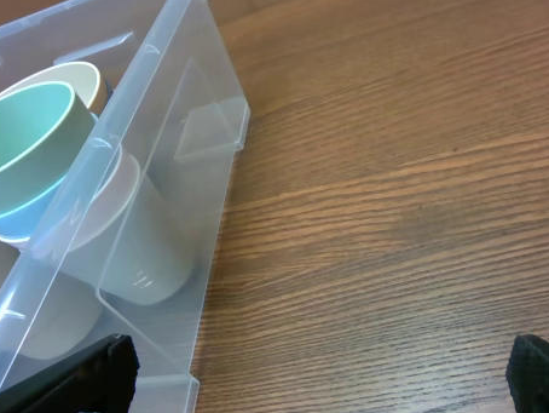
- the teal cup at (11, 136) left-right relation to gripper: left
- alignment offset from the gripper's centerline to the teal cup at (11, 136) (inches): left 6; up 1
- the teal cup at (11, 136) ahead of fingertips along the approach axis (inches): 5
